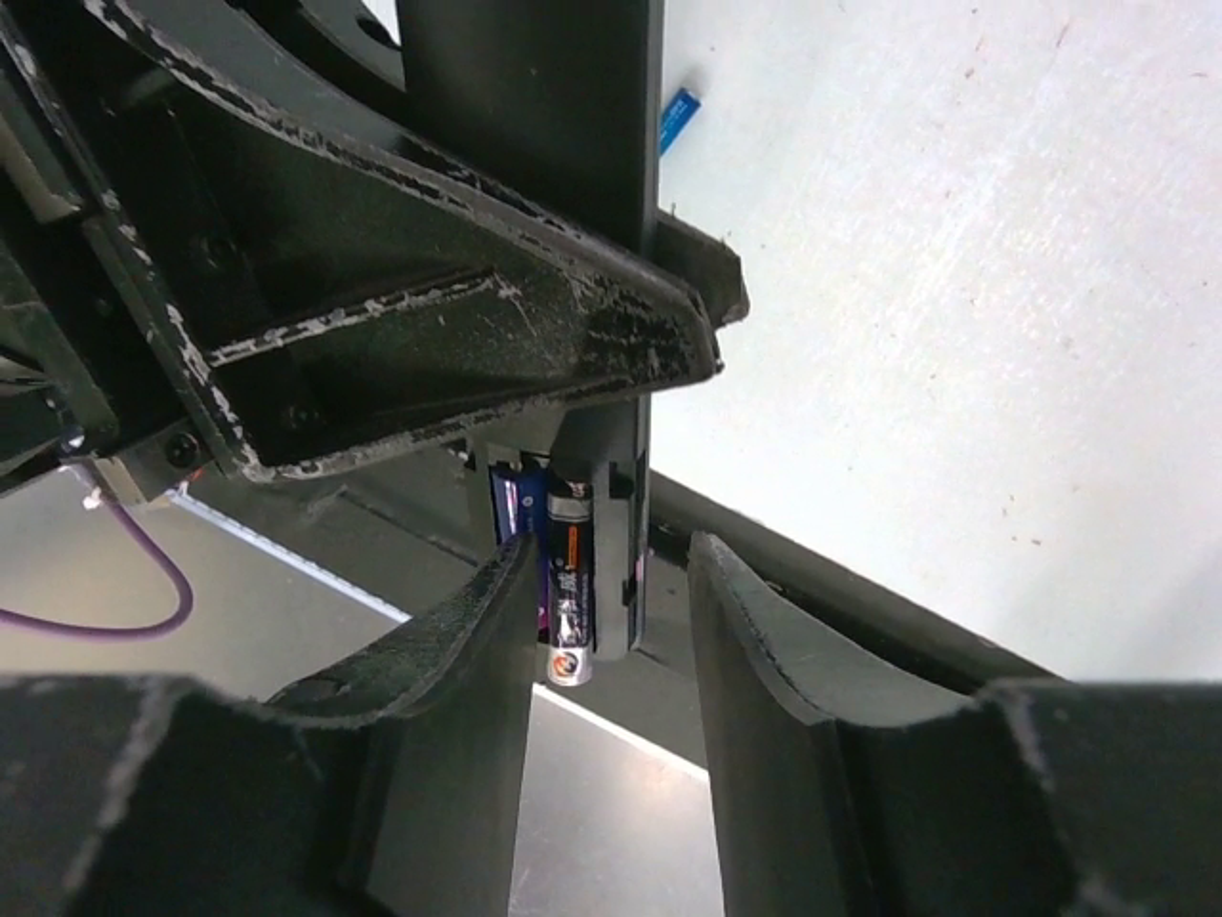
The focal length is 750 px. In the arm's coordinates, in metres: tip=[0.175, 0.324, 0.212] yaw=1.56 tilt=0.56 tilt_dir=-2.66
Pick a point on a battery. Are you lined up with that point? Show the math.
Battery: at (568, 574)
Where the gripper would land: (616, 543)
Gap right in the image ≈ -0.009 m
Gap up in the image ≈ -0.007 m
Image right, in the arm's axes = (cos(yaw), sin(yaw)) = (cos(1.56), sin(1.56)) = (0.011, 1.000)
Image up, in the arm's axes = (-sin(yaw), cos(yaw)) = (-1.000, 0.011)
Move = gap right × image right + gap up × image up = -0.009 × (0.011, 1.000) + (-0.007) × (-1.000, 0.011) = (0.007, -0.009) m
Goal = tip + move = (0.175, 0.324) + (0.007, -0.009) = (0.182, 0.315) m
Length of the move = √(0.007² + (-0.009)²) = 0.011 m
Lined up (within 0.02 m)? 0.011 < 0.02, so yes
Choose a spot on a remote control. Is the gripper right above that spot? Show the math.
Remote control: at (552, 117)
Where the gripper would land: (616, 543)
Gap right in the image ≈ -0.004 m
Gap up in the image ≈ 0.078 m
Image right, in the arm's axes = (cos(yaw), sin(yaw)) = (cos(1.56), sin(1.56)) = (0.011, 1.000)
Image up, in the arm's axes = (-sin(yaw), cos(yaw)) = (-1.000, 0.011)
Move = gap right × image right + gap up × image up = -0.004 × (0.011, 1.000) + 0.078 × (-1.000, 0.011) = (-0.078, -0.003) m
Goal = tip + move = (0.175, 0.324) + (-0.078, -0.003) = (0.097, 0.321) m
Length of the move = √((-0.078)² + (-0.003)²) = 0.078 m
Lined up (within 0.02 m)? 0.078 ≥ 0.02, so no
